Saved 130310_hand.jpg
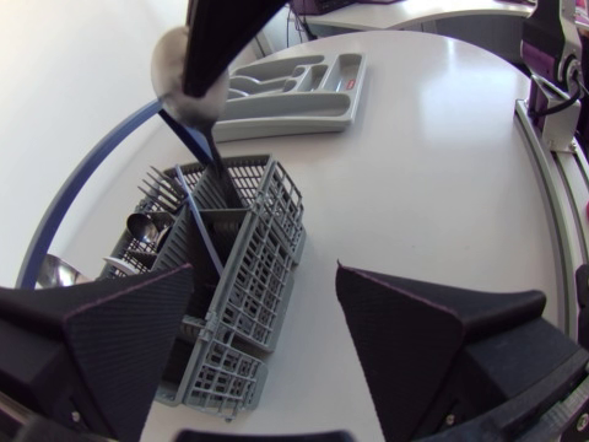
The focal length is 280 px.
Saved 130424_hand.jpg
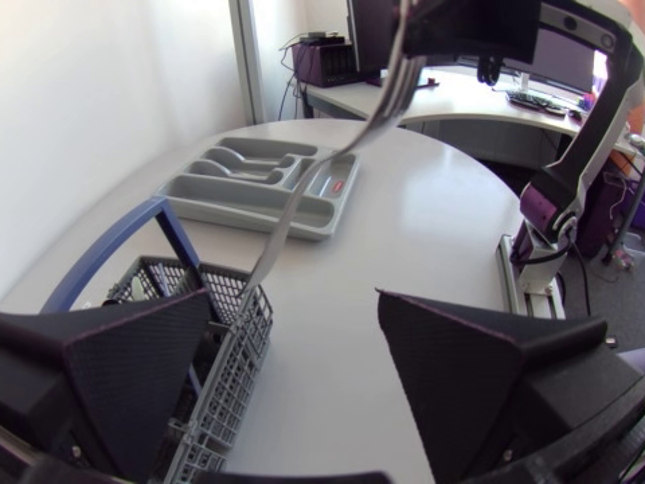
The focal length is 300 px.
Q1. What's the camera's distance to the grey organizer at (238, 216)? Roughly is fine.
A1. 19 inches

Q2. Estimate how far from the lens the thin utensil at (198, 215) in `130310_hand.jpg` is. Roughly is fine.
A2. 9 inches

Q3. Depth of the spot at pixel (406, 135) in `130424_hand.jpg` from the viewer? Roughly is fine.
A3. 32 inches

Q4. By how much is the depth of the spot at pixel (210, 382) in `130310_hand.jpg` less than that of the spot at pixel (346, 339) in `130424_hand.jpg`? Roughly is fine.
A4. 8 inches

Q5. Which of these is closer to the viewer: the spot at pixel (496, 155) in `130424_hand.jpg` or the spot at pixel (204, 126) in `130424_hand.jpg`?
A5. the spot at pixel (204, 126) in `130424_hand.jpg`

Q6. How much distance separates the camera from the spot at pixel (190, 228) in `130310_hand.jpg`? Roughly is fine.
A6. 10 inches

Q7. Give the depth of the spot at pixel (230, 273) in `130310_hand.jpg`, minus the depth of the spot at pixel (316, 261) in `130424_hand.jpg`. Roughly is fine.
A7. -11 inches

